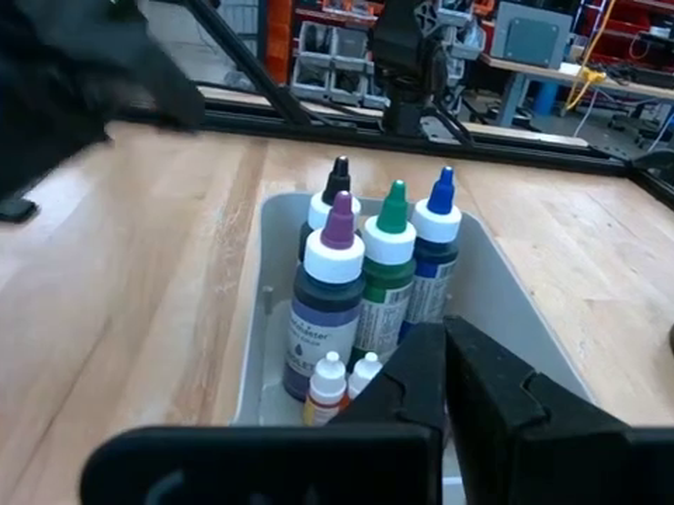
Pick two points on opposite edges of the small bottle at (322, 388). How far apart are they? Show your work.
Physical size ≈ 1.7 cm
Opposite edges: (309, 385), (344, 394)
Size in pixels = √((344 − 309)² + (394 − 385)²) = 36 px
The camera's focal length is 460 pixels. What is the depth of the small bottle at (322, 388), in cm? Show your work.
Distance = focal length × physical size / size in pixels = 460 × 1.7 / 36 = 21.7 cm
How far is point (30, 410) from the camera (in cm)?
21.8
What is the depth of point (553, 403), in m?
0.064
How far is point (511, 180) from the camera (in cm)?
59.4
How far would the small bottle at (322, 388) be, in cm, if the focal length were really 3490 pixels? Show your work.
Distance = focal length × physical size / size in pixels = 3490 × 1.7 / 36 = 164.8 cm
